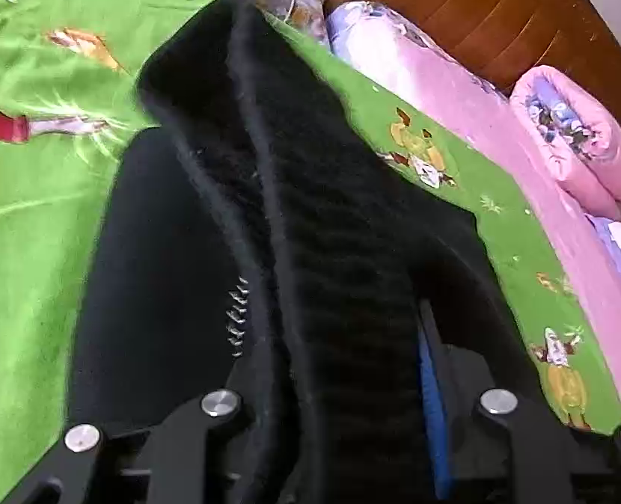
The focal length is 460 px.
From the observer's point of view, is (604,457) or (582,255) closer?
(604,457)

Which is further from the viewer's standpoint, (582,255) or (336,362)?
(582,255)

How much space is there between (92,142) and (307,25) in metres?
1.11

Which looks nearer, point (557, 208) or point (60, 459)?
point (60, 459)

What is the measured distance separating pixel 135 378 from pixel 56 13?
283 millimetres

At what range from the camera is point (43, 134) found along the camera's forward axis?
0.751 feet

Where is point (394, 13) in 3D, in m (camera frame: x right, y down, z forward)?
(0.263, -0.773, 1.349)

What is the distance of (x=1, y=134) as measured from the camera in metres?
0.21

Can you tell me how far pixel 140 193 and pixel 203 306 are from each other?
0.06 metres

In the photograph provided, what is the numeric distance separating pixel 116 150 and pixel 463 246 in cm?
27.4

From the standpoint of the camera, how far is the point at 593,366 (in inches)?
21.03

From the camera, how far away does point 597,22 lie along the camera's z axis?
1.59m

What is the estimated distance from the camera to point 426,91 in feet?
3.53

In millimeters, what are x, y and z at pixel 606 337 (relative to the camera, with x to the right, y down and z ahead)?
(682, 219, 913)

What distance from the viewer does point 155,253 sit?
0.657 feet

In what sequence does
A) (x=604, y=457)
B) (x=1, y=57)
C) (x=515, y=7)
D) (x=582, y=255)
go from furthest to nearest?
(x=515, y=7)
(x=582, y=255)
(x=1, y=57)
(x=604, y=457)

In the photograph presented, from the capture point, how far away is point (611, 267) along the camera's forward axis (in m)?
1.37

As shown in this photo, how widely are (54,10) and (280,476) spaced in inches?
14.16

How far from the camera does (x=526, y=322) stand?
0.47 meters

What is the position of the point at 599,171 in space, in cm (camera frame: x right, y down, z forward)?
(105.0, -27.5, 143.4)

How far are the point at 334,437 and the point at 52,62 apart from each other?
0.975 feet

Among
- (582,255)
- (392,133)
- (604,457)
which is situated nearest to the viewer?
(604,457)

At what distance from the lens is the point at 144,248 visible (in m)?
0.20
